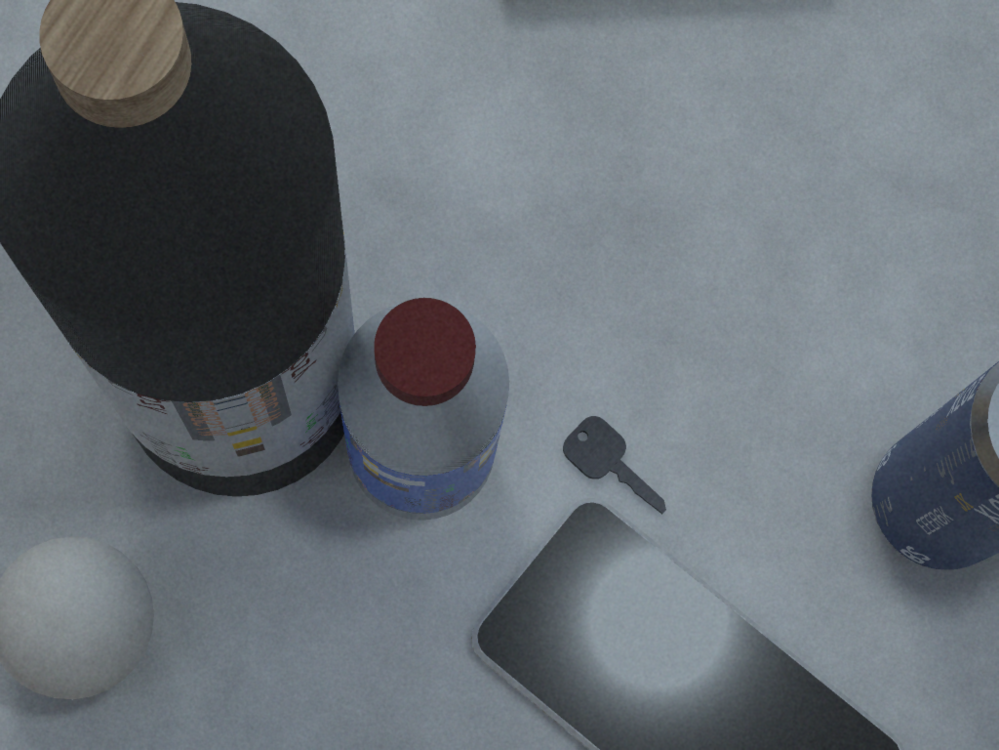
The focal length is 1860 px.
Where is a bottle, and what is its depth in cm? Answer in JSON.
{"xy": [422, 406], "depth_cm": 56.1}
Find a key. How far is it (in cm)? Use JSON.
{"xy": [606, 457], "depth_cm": 69.0}
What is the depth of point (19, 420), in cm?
68.6
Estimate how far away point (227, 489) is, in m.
0.670
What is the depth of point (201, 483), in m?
0.666
